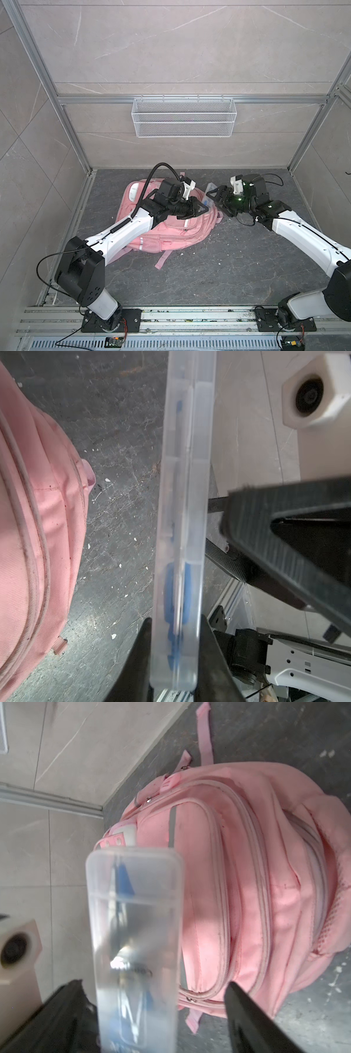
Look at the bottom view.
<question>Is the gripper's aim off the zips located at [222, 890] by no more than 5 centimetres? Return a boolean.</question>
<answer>false</answer>
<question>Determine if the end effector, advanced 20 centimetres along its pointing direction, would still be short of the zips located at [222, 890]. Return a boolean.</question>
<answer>false</answer>
